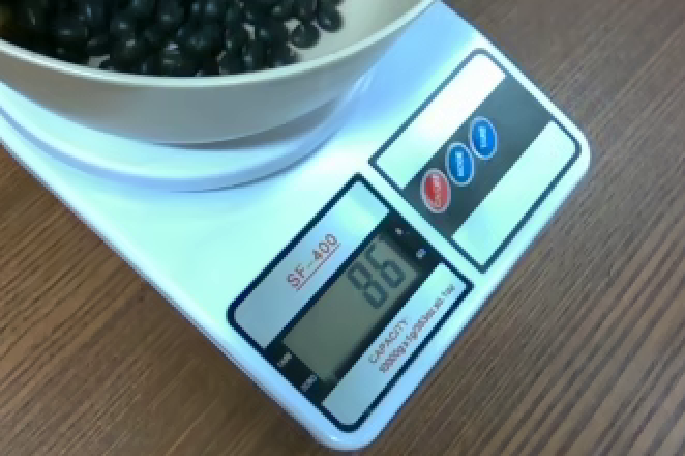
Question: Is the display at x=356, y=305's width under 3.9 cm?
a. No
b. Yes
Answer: b.

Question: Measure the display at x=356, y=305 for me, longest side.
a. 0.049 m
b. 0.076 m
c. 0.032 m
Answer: a.

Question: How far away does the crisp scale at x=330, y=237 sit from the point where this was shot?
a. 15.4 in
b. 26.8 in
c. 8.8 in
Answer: c.

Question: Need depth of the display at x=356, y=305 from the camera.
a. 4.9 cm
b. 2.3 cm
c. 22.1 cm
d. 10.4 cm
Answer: c.

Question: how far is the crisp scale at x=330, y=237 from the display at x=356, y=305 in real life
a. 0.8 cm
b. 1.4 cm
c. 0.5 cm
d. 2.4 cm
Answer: d.

